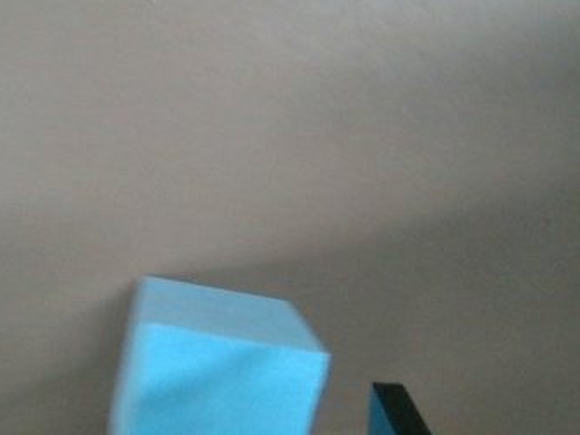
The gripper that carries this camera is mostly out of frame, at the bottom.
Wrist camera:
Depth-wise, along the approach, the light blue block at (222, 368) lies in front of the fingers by 0.032 m.
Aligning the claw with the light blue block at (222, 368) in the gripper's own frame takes 0.012 m to the right and 0.001 m up.
